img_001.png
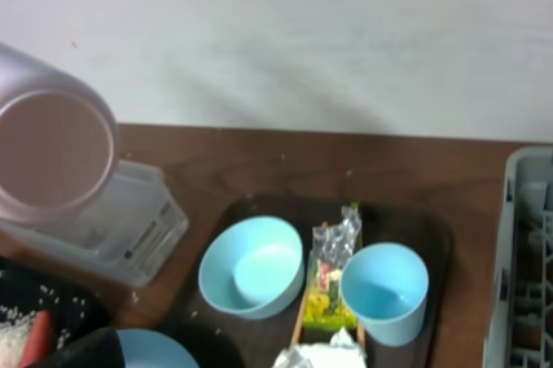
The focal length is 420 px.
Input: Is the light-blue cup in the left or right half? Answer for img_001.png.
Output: right
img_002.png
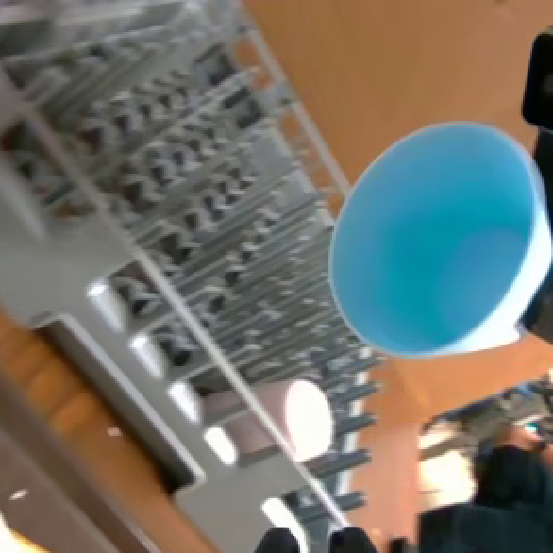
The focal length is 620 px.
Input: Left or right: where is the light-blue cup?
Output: right
